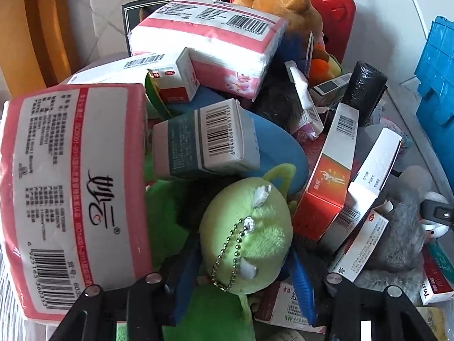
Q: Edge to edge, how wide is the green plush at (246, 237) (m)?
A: 0.045 meters.
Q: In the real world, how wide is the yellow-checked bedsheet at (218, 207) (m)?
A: This photo doesn't show any yellow-checked bedsheet.
